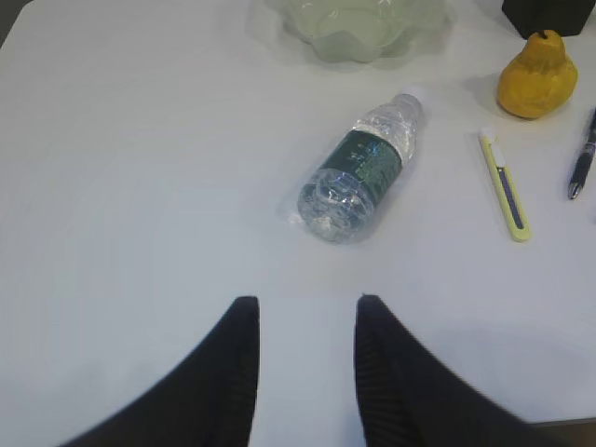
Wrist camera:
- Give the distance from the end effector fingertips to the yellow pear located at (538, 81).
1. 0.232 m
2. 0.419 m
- 2
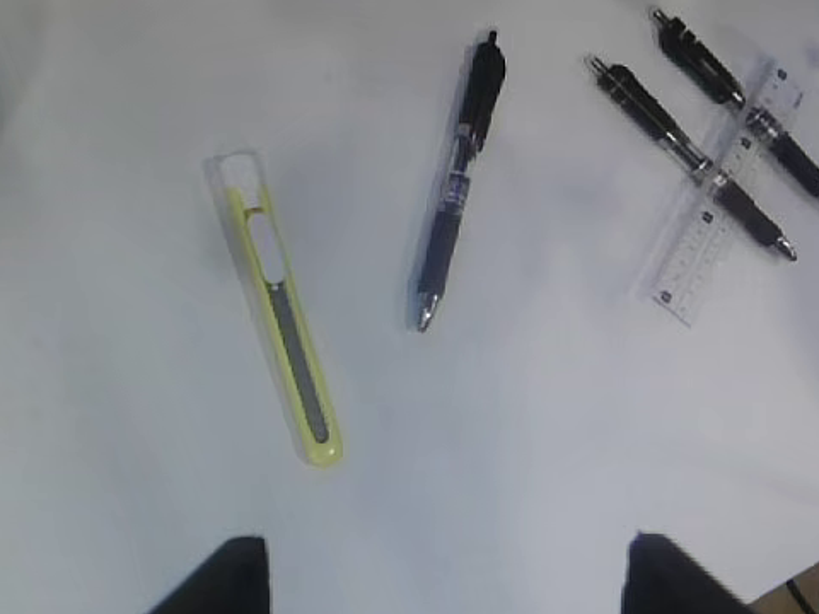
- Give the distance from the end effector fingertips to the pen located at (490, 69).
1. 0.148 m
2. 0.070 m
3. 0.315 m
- 3
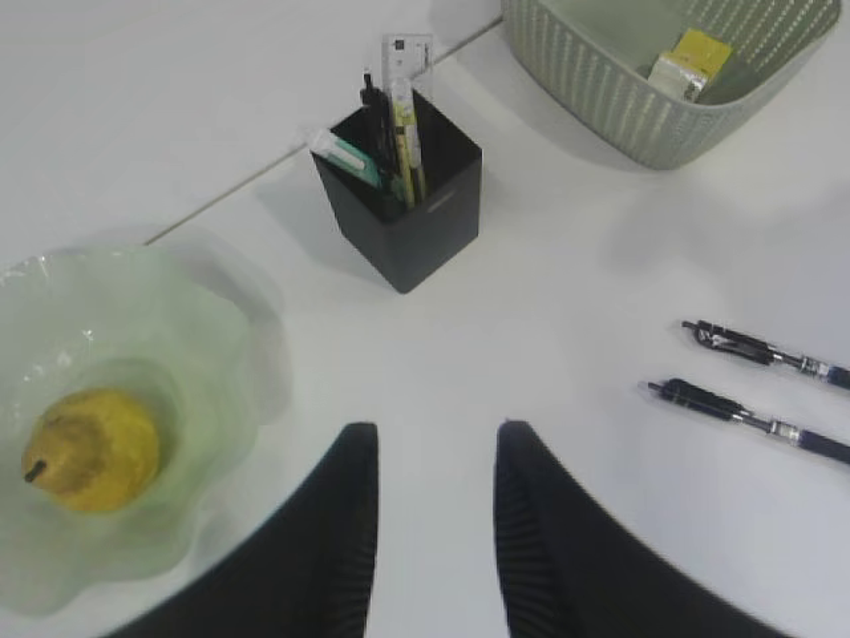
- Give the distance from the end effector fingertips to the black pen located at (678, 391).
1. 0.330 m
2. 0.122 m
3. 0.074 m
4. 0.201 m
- 1
